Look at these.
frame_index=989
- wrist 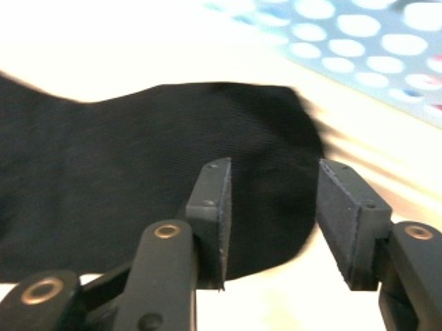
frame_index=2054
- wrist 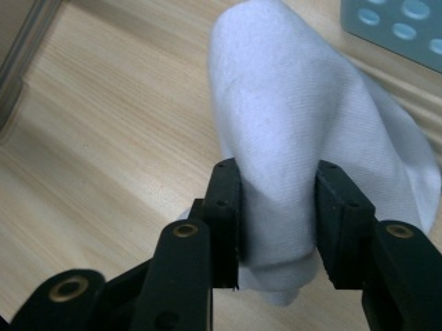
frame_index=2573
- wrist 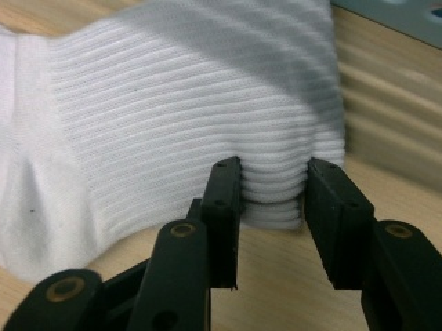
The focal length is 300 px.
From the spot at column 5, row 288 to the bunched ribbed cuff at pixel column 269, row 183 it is 4.9 inches.
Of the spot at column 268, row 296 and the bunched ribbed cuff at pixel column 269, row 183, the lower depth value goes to the bunched ribbed cuff at pixel column 269, row 183.
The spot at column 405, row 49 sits 3.9 inches from the camera.
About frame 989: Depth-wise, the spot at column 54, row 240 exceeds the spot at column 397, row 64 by 2.4 inches.
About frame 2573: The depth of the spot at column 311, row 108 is 3.2 inches.
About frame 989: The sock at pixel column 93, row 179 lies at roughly 6.3 inches from the camera.
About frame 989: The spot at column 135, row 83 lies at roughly 6.3 inches from the camera.
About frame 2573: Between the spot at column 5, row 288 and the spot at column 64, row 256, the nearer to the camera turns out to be the spot at column 64, row 256.
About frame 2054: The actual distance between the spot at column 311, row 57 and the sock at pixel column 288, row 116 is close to 0.7 inches.
